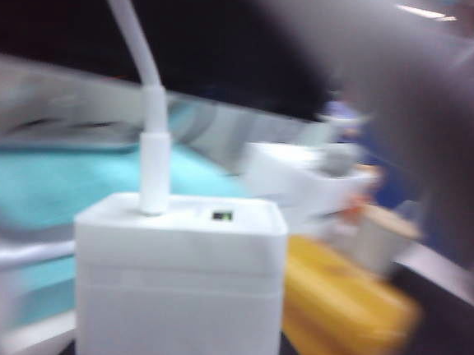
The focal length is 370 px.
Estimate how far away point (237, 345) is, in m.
0.073
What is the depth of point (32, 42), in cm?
17.9
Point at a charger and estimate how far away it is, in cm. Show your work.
Pixel: (178, 288)
Edges: (76, 285), (281, 285)
Span in the image = 281 - 76 = 205 px
Physical span: about 4.0 cm
Depth = focal length * physical span / span in the image = 370 * 4.0 / 205 = 7.2 cm
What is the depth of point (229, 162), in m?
0.631
